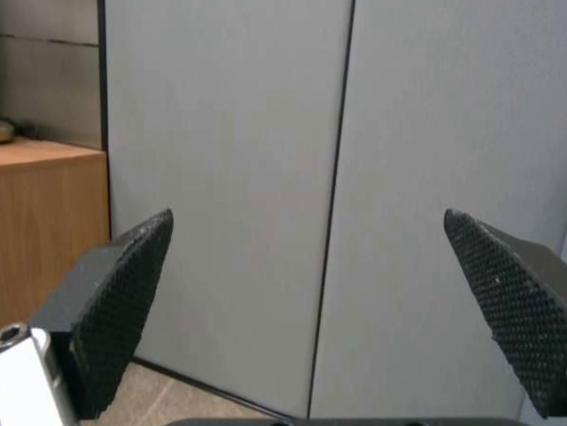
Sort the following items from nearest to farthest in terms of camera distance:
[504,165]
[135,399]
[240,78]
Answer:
[504,165], [240,78], [135,399]

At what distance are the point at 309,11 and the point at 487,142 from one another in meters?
0.364

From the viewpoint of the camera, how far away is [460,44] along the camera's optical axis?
0.520m

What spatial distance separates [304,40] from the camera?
0.589 m

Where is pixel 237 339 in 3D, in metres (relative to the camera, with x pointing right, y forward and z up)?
(-0.114, 0.758, -0.234)

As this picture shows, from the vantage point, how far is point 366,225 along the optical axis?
0.621 meters

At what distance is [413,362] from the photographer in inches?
25.40

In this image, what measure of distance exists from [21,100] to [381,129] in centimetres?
91.3

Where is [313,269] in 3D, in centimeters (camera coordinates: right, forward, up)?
(6.4, 67.0, -9.1)

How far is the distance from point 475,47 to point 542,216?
24.9 cm

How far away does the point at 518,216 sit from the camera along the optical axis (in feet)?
1.785

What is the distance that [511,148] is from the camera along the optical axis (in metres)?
0.528

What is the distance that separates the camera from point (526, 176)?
529mm

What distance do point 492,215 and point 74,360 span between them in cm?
64.4

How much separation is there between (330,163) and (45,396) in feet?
1.927

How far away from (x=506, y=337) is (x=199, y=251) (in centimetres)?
70.7

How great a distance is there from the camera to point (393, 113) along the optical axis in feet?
1.866

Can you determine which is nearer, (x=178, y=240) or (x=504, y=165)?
(x=504, y=165)

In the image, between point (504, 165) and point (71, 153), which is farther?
point (71, 153)

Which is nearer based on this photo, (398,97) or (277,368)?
(398,97)

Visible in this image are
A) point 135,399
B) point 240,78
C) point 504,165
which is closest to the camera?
point 504,165

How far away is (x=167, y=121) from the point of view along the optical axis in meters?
0.701

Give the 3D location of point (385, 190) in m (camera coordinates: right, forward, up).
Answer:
(0.197, 0.598, 0.033)
